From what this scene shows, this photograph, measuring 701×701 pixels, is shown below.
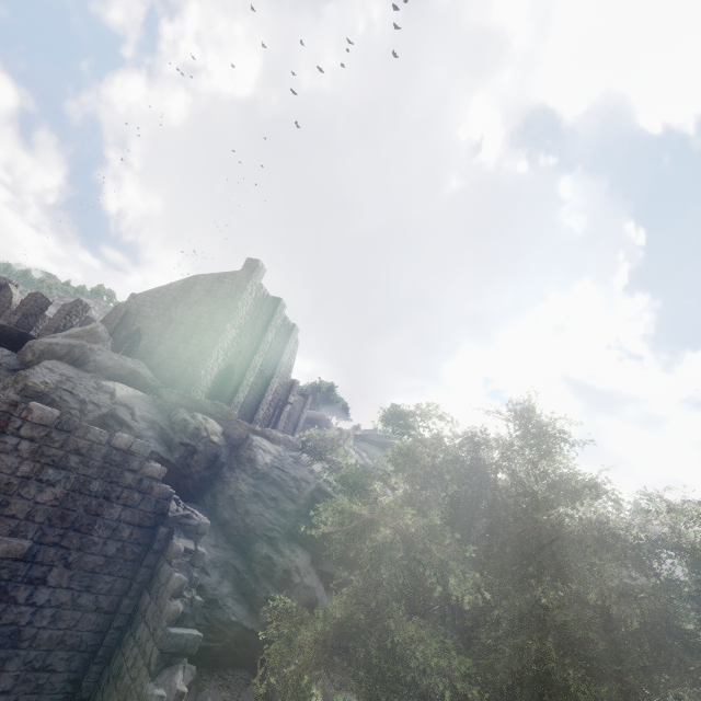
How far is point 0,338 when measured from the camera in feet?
66.1

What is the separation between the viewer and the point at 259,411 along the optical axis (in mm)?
32531

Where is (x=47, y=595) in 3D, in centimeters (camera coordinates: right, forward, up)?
(-742, 859, -600)

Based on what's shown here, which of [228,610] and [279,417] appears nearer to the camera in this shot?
[228,610]

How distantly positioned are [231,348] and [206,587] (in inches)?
673

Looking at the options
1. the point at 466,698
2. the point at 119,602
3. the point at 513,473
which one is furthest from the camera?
the point at 119,602

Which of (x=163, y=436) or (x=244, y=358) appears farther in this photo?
(x=244, y=358)

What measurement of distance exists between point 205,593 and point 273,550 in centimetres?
320

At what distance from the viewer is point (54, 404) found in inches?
630

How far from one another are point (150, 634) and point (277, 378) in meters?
27.1

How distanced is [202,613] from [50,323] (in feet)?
90.1

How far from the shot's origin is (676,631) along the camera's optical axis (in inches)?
230

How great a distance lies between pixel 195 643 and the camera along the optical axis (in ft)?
25.4

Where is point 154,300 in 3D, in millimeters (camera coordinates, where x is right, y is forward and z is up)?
(-15994, 28672, 4077)

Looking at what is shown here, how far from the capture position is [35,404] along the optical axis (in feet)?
29.1

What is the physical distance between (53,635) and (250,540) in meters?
8.45

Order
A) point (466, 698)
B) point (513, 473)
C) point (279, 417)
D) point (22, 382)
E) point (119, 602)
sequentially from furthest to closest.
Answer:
point (279, 417)
point (22, 382)
point (119, 602)
point (513, 473)
point (466, 698)

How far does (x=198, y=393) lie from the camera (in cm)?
2436

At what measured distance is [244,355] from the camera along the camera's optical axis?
1154 inches

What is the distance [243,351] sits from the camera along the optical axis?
29.1 meters

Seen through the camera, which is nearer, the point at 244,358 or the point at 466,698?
the point at 466,698

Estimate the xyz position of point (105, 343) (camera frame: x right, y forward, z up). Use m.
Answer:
(-14.81, 21.20, 0.43)

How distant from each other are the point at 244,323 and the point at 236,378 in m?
4.55
